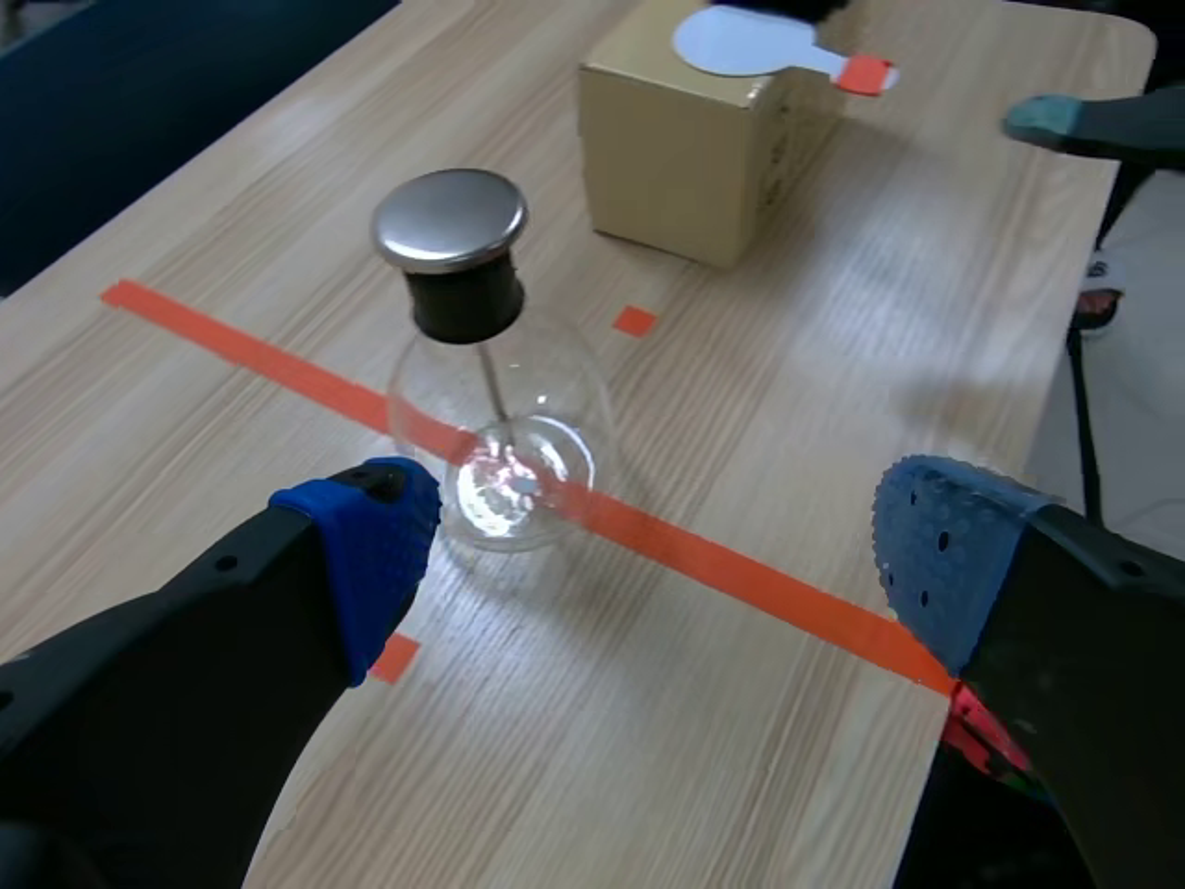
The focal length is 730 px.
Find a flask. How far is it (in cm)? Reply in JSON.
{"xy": [495, 397], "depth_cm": 27.2}
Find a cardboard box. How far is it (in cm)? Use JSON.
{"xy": [693, 152], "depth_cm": 36.8}
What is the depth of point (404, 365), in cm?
28.5
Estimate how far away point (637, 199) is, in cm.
41.2
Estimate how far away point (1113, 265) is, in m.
1.222
